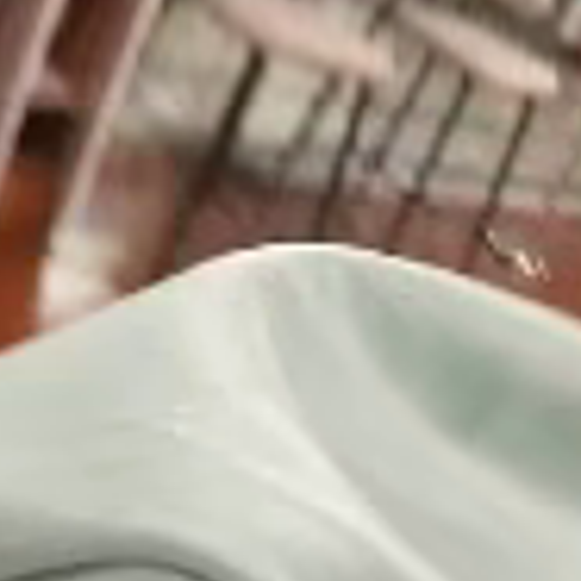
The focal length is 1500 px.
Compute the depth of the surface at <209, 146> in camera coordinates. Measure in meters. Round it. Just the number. 3.1
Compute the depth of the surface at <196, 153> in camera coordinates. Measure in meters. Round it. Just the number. 3.1
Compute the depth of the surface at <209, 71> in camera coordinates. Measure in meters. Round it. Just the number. 3.0
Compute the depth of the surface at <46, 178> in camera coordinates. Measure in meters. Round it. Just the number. 2.9
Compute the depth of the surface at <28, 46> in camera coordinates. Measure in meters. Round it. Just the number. 2.5
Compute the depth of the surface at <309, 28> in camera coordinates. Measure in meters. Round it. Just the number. 3.0
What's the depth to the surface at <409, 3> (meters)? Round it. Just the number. 3.2
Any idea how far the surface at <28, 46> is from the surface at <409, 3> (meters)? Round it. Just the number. 1.0
